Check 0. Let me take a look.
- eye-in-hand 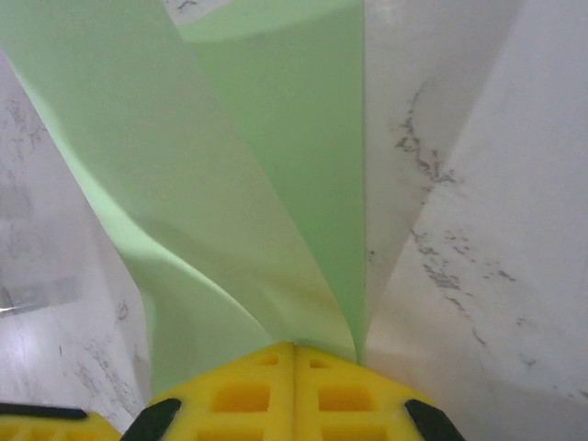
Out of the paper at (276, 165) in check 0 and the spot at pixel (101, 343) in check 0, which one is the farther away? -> spot at pixel (101, 343) in check 0
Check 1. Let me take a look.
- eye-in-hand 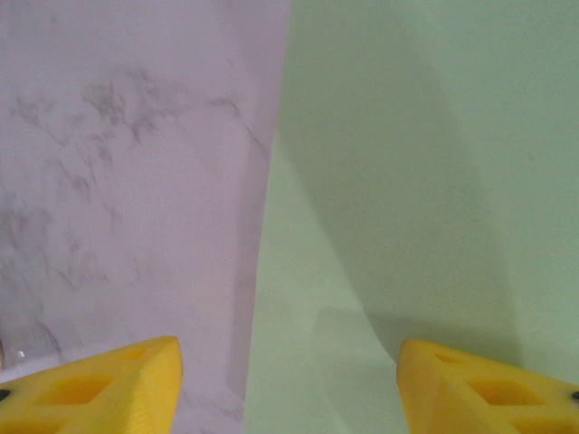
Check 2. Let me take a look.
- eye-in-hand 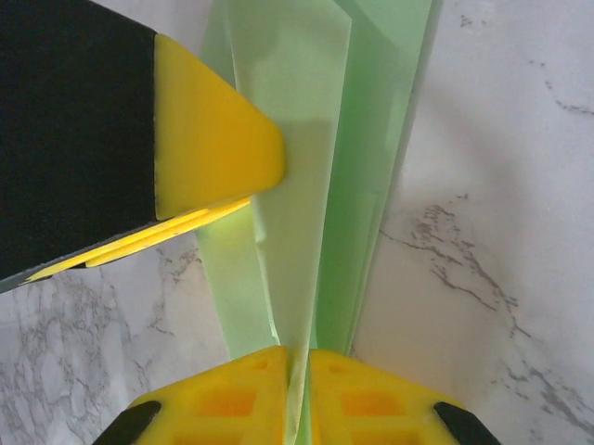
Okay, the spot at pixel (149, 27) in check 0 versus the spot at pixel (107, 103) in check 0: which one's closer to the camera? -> spot at pixel (149, 27) in check 0
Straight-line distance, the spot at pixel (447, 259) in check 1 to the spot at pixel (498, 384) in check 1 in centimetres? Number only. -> 2.9
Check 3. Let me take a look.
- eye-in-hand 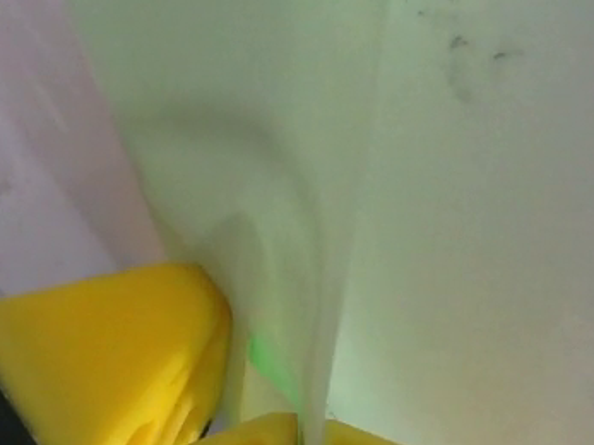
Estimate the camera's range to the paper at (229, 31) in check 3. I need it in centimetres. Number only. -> 9.6
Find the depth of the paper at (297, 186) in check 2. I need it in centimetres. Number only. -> 10.0
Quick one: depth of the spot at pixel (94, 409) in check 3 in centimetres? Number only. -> 10.5
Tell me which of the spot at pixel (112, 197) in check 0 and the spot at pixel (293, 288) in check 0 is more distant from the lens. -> spot at pixel (112, 197) in check 0
